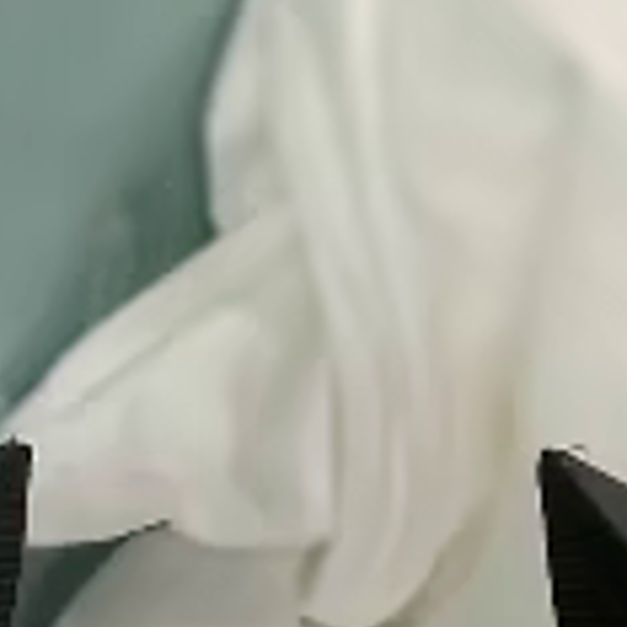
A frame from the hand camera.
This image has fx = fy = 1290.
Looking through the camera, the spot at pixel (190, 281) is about 27.8cm away.
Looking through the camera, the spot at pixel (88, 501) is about 27.1cm away.
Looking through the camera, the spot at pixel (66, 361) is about 25.7cm away.
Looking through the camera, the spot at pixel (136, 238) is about 26.3cm away.
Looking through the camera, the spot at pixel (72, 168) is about 24.5cm away.
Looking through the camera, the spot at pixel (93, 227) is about 25.3cm away.
